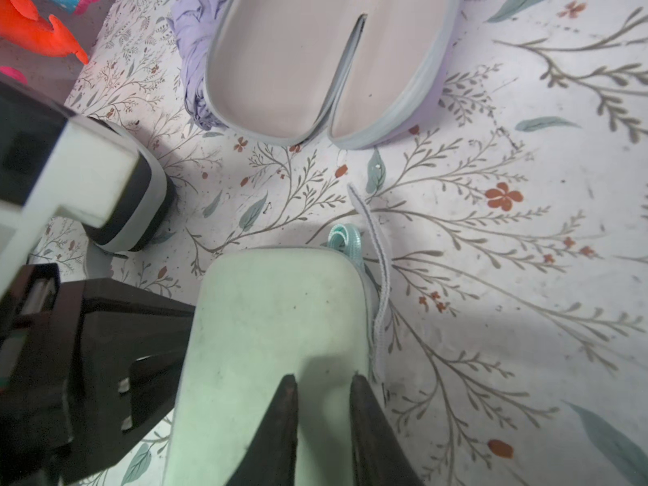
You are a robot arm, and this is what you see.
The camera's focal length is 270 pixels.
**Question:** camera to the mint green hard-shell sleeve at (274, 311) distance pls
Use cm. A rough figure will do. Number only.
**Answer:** 12

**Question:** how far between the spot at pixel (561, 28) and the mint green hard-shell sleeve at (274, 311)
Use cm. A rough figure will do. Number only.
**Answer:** 20

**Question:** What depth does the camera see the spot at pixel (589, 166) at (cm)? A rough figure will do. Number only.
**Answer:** 12

